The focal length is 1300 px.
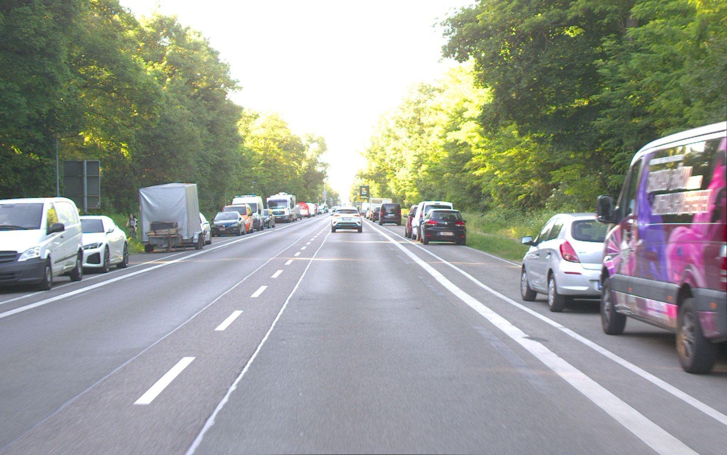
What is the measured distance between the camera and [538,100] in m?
47.2

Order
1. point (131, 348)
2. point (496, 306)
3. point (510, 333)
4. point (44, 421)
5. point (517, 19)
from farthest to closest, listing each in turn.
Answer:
point (517, 19) → point (496, 306) → point (510, 333) → point (131, 348) → point (44, 421)

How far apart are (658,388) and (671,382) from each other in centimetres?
42

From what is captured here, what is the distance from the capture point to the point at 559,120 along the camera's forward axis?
1880 inches

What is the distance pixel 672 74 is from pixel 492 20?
1183 cm

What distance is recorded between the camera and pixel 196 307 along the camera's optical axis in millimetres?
19799

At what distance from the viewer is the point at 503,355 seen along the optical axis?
13440mm

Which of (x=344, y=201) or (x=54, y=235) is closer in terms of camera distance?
(x=54, y=235)

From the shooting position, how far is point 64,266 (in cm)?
2625

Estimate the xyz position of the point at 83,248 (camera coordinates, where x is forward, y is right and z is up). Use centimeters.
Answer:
(2795, -599, -56)

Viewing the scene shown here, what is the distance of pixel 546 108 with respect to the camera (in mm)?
47333

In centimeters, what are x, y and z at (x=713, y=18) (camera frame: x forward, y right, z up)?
(2886, 784, 453)

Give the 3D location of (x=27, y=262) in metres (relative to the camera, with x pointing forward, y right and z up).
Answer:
(25.12, -6.46, -0.76)

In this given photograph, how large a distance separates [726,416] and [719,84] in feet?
76.0

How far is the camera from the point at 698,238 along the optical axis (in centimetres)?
1214

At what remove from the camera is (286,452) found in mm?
8107

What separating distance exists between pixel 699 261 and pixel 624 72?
3103 centimetres

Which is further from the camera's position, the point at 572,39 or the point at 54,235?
the point at 572,39

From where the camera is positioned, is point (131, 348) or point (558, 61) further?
point (558, 61)

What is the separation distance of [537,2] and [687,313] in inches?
1352

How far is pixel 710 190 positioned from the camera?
12.0m

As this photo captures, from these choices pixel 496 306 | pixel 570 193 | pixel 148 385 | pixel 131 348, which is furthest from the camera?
pixel 570 193

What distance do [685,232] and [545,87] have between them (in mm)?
38408
